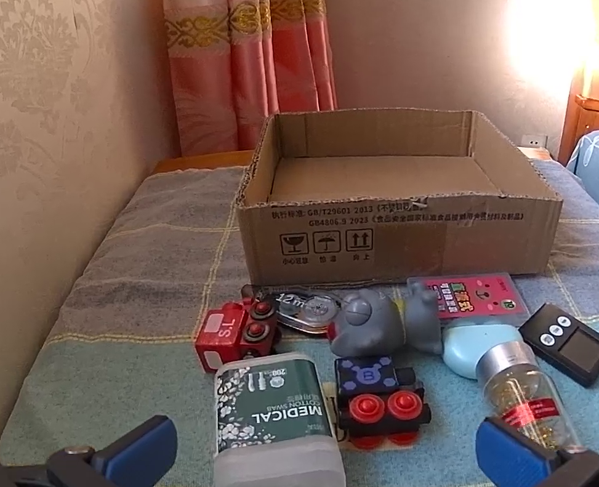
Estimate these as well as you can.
Which is the more faraway one, the cardboard box seen at column 397, row 234 or the swab box seen at column 276, row 413?
Answer:
the cardboard box
Work out how far the red toy seen at column 237, row 333 is from the swab box seen at column 276, row 413.
Answer:
about 8.3 centimetres
How far into the scene is the tape case seen at column 305, row 308, counting from the camera?
Answer:
about 33.5 centimetres
What's the z-distance of the red toy seen at column 237, row 333 from the camera?
Answer:
about 29.6 centimetres
How far is the tape case seen at column 305, row 308 located from the cardboard box seen at column 397, row 234?
Answer:
about 8.8 centimetres
Any idea how far pixel column 292, row 387 is from pixel column 300, row 263?
Answer:
about 13.2 centimetres
Give me the range from the camera to pixel column 500, row 6.
Answer:
about 106.2 centimetres
